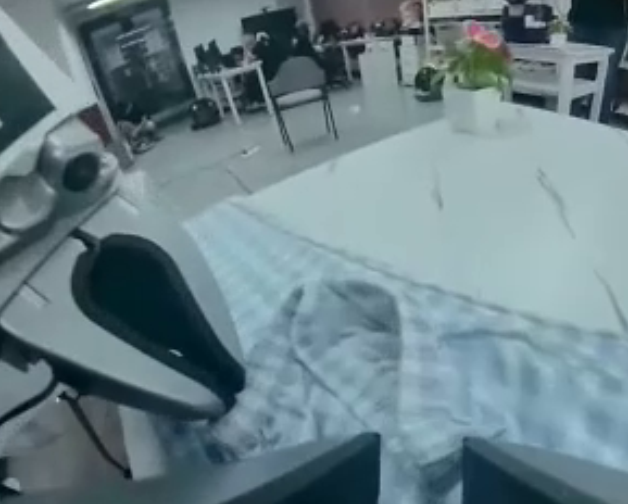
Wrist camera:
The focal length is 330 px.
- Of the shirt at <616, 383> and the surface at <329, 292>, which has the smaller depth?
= shirt at <616, 383>
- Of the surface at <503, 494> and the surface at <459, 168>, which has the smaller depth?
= surface at <503, 494>
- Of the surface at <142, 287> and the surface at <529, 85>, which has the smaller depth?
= surface at <142, 287>
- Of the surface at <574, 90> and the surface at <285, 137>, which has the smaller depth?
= surface at <574, 90>
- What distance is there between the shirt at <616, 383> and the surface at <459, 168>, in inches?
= 11.9
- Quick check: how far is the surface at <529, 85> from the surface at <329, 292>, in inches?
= 75.2
